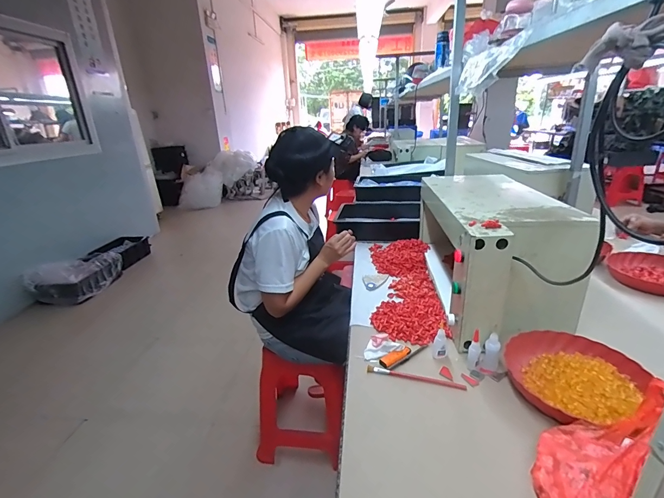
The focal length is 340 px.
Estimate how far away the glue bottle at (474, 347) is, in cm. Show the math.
Endpoints: (477, 329), (471, 370)
Real span ≈ 8.6 cm
Span in pixels = √((477 - 471)² + (370 - 329)²) = 41 px
Distance = focal length · real span / span in pixels = 340 · 8.6 / 41 = 71.3 cm
